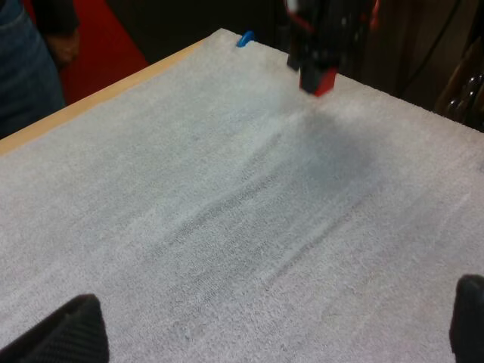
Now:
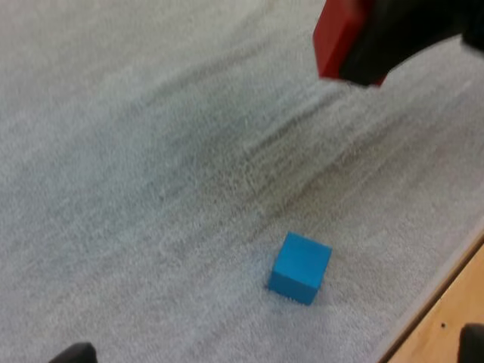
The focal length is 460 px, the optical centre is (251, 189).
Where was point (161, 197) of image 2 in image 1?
[187, 337]
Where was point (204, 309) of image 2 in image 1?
out of view
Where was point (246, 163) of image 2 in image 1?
[265, 294]
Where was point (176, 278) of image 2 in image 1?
out of view
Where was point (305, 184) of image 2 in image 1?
[321, 311]
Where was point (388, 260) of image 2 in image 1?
out of view
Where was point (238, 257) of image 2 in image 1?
out of view
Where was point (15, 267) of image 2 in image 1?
out of view
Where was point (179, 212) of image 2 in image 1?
[204, 351]
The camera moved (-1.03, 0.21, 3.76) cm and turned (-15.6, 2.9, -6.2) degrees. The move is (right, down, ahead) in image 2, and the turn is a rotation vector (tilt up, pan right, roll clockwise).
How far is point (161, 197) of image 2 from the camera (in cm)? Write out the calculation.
In image 1: (187, 337)
Lens distortion: small
With the camera's turn undone = (187, 337) rotated by (15.6, -2.9, 6.2) degrees = (158, 199)
Shift in x = 158 − 161 = -3 px, too small to triangulate
Depth ≈ 36.3 cm
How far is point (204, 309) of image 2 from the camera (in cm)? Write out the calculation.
In image 1: out of view, so can't triangulate
Depth ≈ 32.6 cm
